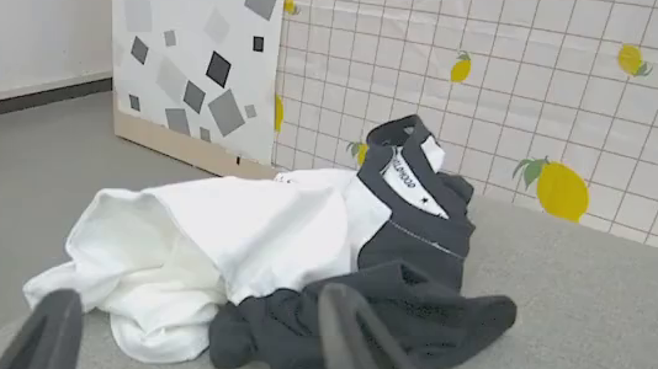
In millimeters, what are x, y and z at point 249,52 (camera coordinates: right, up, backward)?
(-168, 274, -1298)

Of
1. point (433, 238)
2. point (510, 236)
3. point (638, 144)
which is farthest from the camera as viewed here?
point (638, 144)

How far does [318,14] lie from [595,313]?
0.895 metres

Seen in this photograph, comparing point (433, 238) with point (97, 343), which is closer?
point (97, 343)

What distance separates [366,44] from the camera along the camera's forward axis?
1160 millimetres

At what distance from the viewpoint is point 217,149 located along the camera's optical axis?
4.655 ft

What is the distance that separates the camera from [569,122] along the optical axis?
3.343 ft

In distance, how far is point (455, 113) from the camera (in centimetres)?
111.0

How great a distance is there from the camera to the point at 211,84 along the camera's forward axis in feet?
4.500

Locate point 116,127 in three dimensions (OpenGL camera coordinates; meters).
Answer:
(-0.575, 0.165, -1.615)

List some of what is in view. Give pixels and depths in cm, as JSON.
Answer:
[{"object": "garment", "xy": [254, 249], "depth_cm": 32.4}]

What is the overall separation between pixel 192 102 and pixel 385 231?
111.6 centimetres

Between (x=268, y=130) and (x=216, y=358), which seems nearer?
(x=216, y=358)

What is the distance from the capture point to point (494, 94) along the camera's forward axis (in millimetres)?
1067

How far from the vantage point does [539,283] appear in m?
0.439

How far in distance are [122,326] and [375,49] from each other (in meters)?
0.911

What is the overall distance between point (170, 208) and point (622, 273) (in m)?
0.325

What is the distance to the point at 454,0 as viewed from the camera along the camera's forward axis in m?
1.065
